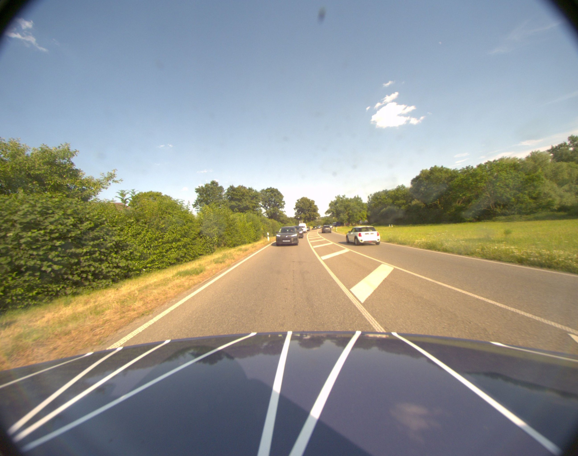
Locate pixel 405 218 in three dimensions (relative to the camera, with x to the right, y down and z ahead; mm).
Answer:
(43341, -4342, 76386)

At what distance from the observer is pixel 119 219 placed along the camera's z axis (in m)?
7.48

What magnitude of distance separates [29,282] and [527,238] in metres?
18.5

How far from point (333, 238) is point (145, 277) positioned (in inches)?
802

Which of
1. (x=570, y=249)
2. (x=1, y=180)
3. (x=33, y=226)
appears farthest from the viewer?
(x=570, y=249)

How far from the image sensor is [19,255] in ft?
14.5

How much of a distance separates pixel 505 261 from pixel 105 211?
14.9 metres

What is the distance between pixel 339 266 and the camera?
831 cm

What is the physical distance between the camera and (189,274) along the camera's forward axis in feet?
22.2

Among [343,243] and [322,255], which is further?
[343,243]

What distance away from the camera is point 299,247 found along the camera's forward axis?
52.7 feet

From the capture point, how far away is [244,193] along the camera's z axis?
224ft

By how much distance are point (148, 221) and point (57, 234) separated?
3276 mm

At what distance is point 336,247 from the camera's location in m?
15.7

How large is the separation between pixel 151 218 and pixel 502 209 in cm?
6310

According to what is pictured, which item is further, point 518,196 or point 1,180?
point 518,196

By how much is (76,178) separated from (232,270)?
6902mm

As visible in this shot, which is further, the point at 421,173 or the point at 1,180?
the point at 421,173

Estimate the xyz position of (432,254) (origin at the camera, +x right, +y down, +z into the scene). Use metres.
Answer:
(7.34, 1.24, 10.50)

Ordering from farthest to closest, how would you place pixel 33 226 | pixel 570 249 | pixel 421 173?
pixel 421 173 → pixel 570 249 → pixel 33 226

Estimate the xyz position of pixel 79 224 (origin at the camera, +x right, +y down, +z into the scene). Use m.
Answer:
(-6.05, -0.15, 5.84)

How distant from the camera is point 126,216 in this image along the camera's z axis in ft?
24.4

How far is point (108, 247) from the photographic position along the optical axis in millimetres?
6280
